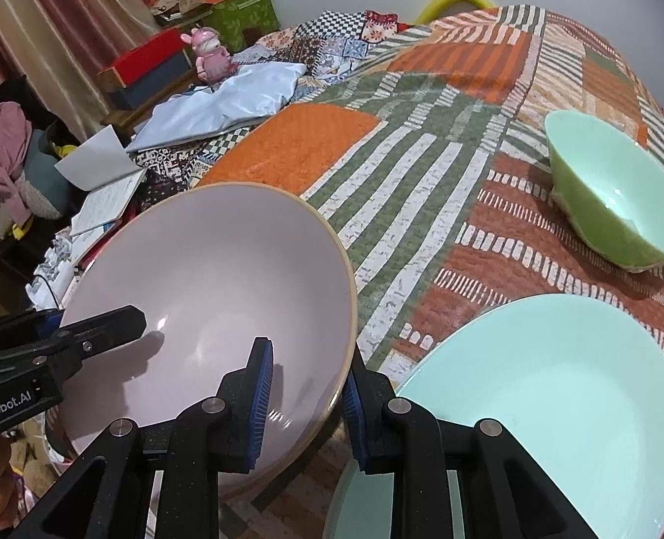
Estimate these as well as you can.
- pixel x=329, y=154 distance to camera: 23 cm
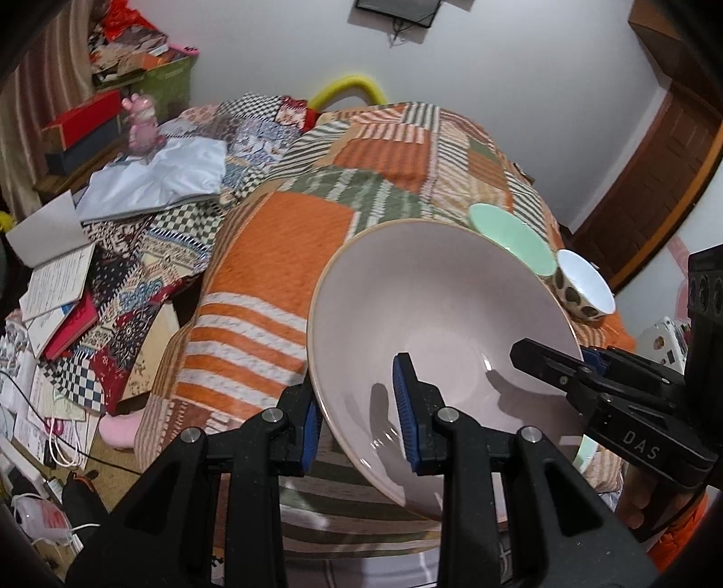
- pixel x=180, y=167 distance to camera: 50 cm
